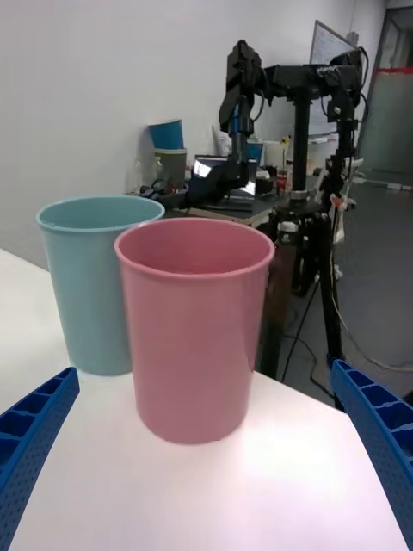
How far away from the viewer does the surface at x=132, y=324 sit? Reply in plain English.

Roughly 1.1 ft.

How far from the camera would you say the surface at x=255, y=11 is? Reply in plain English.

Maybe 8.1 ft.

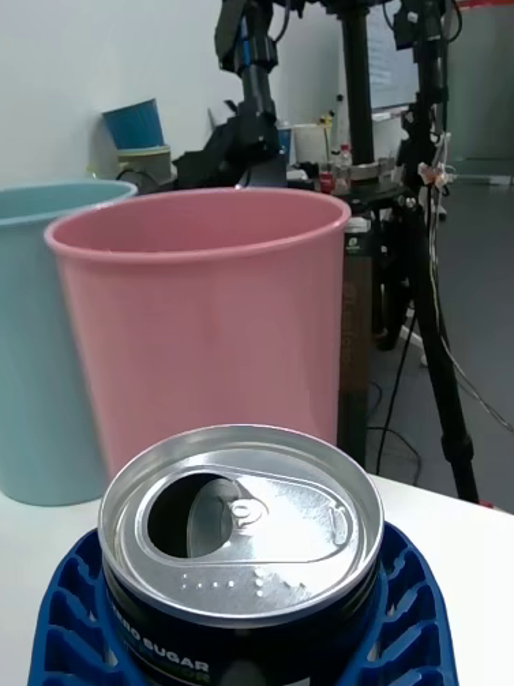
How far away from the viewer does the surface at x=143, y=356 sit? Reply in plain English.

Roughly 0.8 ft.

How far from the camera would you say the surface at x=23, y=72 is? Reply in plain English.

Maybe 5.2 ft.

